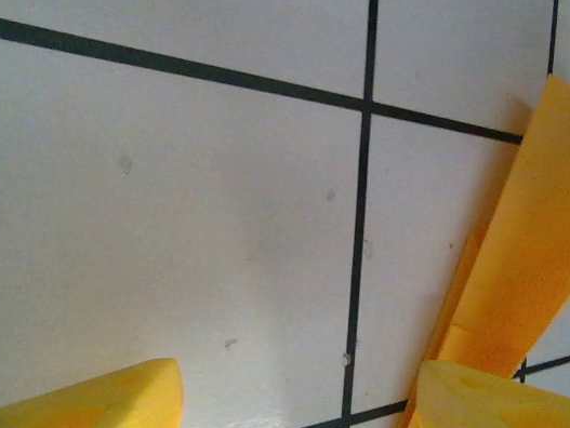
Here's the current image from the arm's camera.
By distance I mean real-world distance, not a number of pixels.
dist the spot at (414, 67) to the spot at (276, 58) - 0.052 m
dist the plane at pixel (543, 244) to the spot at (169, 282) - 0.158 m
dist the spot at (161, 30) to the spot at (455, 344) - 0.143 m
